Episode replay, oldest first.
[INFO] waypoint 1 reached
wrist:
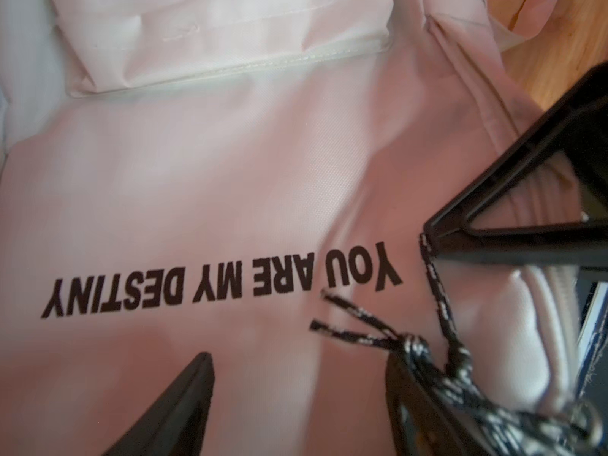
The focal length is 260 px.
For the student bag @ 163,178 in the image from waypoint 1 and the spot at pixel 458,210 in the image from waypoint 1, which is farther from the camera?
The student bag @ 163,178 in the image from waypoint 1
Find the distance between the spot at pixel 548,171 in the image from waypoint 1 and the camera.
10.0 cm
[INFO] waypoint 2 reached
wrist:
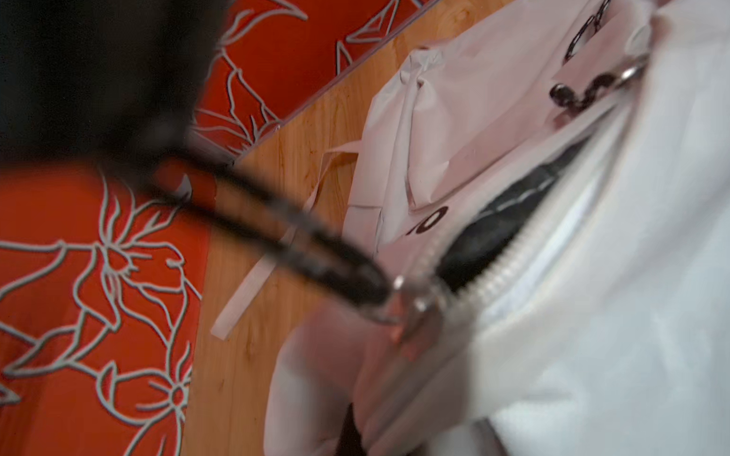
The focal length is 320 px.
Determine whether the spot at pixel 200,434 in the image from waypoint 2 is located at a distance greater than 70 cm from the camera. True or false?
False
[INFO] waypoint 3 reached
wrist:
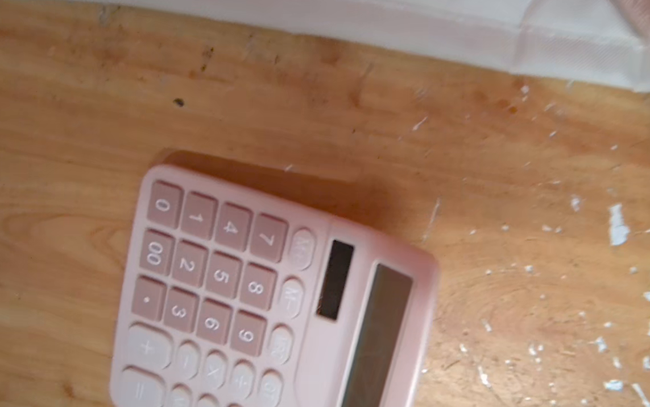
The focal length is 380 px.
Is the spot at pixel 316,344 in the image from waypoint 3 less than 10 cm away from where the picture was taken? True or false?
False
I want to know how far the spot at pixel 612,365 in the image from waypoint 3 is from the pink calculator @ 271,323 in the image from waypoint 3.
17.6 cm
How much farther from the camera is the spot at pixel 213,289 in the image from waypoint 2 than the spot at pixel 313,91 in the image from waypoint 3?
36.3 cm
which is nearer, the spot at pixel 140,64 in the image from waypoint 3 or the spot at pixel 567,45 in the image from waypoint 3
The spot at pixel 567,45 in the image from waypoint 3
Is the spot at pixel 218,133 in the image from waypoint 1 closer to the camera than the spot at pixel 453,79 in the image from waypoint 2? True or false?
True
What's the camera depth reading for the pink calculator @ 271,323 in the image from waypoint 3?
18.0 cm
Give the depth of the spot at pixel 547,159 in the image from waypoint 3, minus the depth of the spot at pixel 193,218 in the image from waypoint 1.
3.8 cm
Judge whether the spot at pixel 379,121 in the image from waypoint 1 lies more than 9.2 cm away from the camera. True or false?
True
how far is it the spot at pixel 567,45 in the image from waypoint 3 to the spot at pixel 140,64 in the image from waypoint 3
20.2 cm
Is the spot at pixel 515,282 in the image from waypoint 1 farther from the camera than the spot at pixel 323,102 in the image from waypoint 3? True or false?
False
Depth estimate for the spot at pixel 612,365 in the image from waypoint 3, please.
17.1 cm
